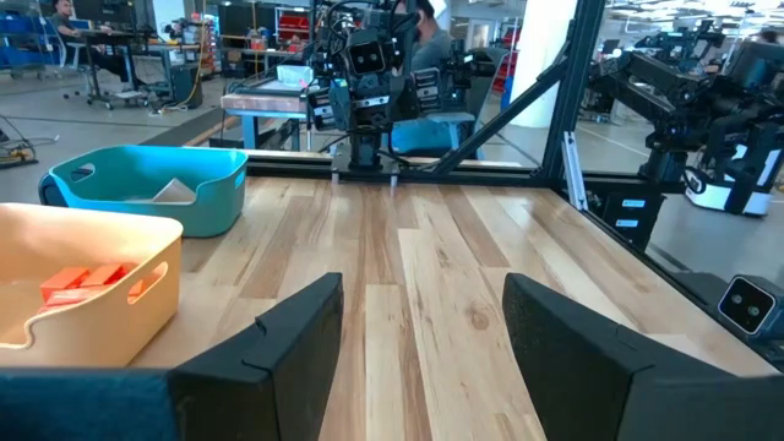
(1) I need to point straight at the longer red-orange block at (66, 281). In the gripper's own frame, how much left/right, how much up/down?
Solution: Left: 29.3cm, then down: 10.5cm.
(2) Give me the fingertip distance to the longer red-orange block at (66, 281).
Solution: 37.1cm.
